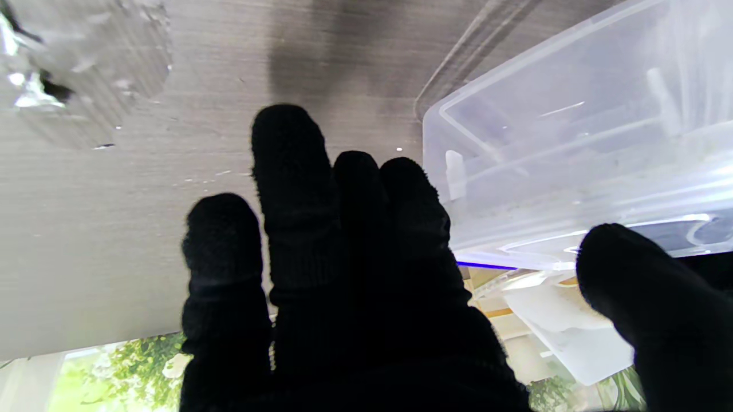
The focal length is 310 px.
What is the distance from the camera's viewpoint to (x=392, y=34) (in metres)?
0.123

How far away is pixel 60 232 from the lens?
0.601 ft

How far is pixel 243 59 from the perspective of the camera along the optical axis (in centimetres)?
11.7

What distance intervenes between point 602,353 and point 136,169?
2.327ft

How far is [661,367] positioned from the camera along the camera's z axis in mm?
70

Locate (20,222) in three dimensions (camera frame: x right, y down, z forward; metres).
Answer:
(-0.193, 0.011, 0.167)

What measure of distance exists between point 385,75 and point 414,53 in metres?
0.015

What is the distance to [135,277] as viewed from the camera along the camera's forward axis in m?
0.260

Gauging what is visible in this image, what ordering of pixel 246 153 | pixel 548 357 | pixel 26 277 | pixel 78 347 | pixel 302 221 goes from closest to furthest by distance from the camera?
pixel 302 221, pixel 246 153, pixel 26 277, pixel 78 347, pixel 548 357

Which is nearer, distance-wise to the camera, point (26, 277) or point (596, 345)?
point (26, 277)

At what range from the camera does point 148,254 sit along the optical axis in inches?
9.04

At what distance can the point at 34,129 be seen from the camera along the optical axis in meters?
0.121

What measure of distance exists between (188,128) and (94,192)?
7.2 centimetres

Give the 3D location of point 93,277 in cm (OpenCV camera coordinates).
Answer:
(-22.0, 5.8, 24.2)

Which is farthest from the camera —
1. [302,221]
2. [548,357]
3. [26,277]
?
[548,357]

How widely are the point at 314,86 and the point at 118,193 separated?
12.3 cm

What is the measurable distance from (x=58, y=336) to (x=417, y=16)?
1.624 feet

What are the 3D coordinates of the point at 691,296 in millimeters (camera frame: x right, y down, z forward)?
(75, 22, 72)

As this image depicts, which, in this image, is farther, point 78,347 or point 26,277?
point 78,347

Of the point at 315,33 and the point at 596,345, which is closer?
the point at 315,33

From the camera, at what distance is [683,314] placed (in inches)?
2.80

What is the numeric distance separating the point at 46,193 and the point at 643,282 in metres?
0.245

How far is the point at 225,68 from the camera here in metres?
0.118
